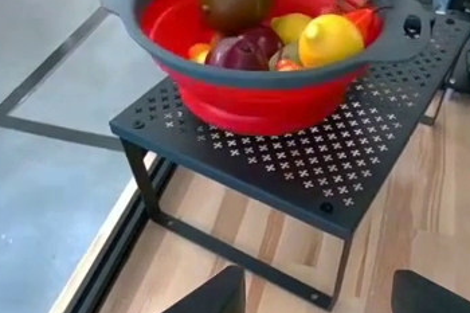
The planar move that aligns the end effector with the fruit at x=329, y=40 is two centimetres to the right and seven centimetres up.
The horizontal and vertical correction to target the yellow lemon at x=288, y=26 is one centimetre to the left and eight centimetres up.
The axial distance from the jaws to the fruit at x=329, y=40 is twenty-one centimetres.
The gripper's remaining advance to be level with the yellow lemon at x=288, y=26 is thirty-one centimetres.
